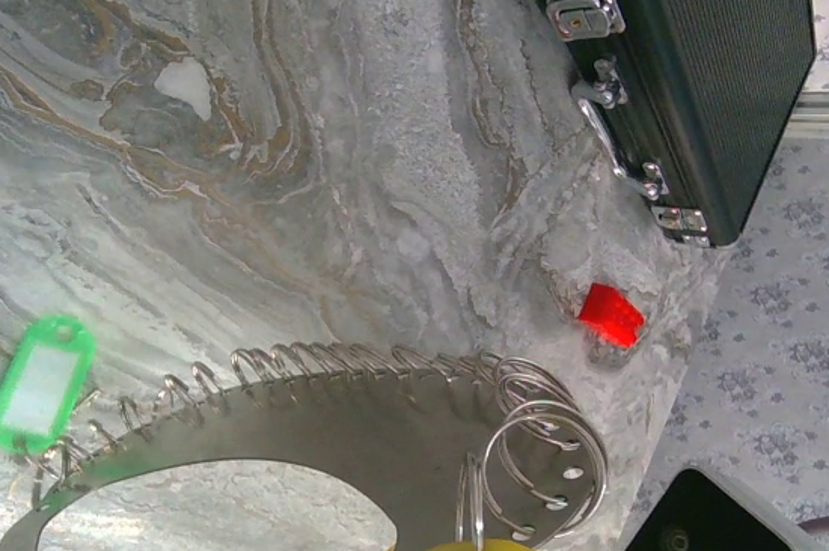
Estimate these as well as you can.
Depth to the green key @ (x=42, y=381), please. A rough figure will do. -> 0.21 m.
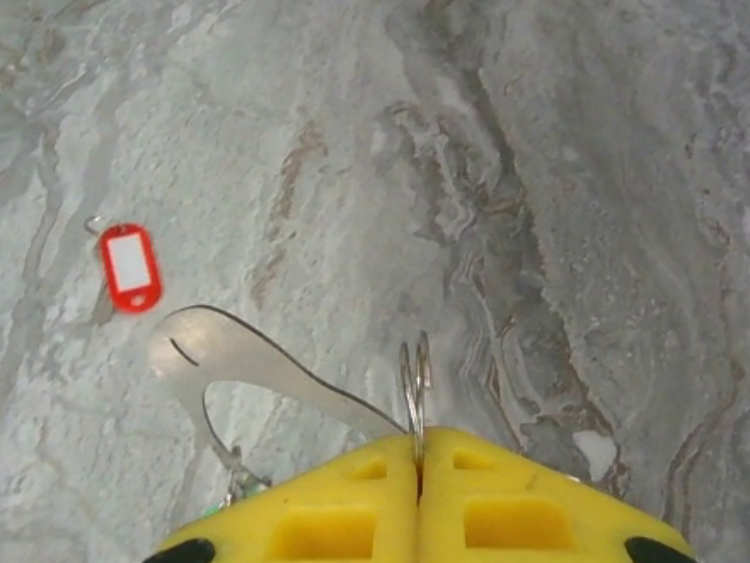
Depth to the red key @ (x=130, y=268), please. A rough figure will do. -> 0.31 m.
